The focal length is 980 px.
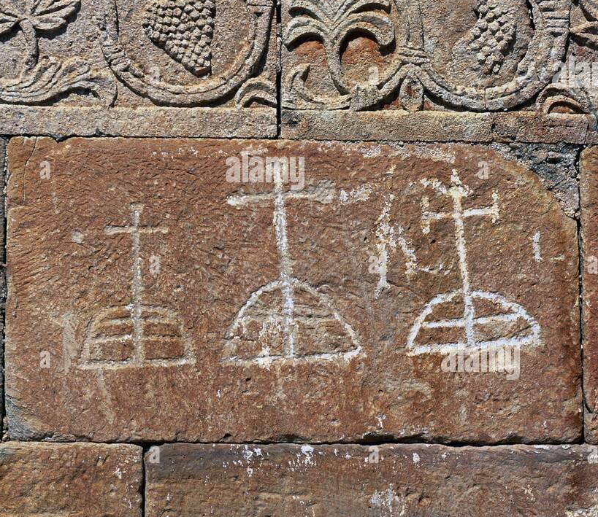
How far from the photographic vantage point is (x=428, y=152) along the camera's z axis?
3634mm

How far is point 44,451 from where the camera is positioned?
3.47m

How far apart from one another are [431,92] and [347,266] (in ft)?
2.40

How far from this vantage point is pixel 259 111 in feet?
11.8

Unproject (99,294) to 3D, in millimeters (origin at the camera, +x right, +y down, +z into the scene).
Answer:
(-717, 129, 3507)

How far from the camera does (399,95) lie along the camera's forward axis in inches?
144

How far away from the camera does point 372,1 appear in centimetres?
366

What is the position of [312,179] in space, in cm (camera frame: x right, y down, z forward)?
(5, -29, 359)

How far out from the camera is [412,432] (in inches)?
141

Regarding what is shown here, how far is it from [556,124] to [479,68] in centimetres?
35

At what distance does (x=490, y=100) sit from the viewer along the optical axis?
3.68 meters

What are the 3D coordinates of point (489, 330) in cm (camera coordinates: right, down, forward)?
(70, 26, 362)

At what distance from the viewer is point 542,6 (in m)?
3.71

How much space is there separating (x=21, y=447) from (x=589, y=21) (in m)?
2.63

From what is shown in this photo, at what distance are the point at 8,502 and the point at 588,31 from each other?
2753 mm

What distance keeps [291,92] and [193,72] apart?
0.37 m

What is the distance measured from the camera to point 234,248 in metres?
3.57

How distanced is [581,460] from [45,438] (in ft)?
6.33
